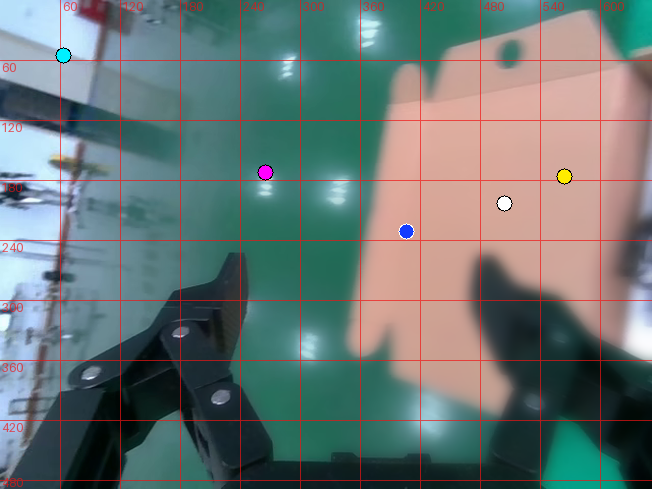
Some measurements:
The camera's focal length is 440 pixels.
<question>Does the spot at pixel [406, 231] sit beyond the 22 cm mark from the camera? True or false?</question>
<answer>true</answer>
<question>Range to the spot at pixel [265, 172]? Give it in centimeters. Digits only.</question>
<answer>78.8</answer>
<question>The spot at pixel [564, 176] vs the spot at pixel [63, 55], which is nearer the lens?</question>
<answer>spot at pixel [564, 176]</answer>
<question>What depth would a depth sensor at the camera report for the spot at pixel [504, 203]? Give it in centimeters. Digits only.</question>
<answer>38.3</answer>
